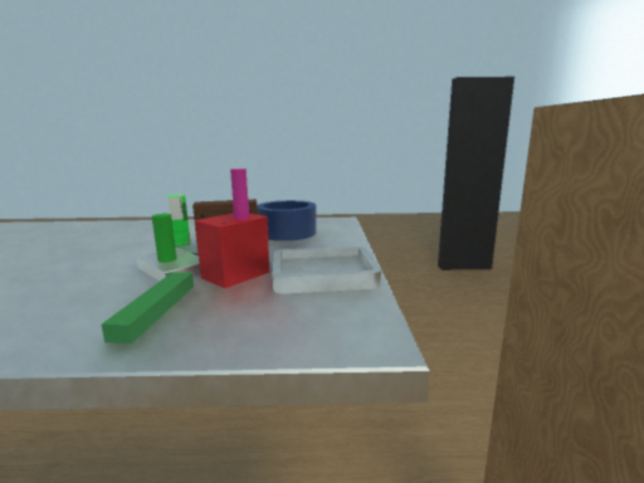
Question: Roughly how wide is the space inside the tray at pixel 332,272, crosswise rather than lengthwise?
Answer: 0.083 metres.

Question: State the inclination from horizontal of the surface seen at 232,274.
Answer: 90 degrees.

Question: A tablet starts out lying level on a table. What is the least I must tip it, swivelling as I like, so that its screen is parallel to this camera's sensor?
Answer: 74 degrees.

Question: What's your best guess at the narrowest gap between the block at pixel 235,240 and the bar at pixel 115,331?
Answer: 0.018 metres.

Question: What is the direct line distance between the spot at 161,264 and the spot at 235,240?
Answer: 0.104 metres.

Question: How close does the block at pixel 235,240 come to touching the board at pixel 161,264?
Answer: 0.008 metres.

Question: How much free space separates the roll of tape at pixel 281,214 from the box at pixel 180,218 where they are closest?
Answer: 0.106 metres.

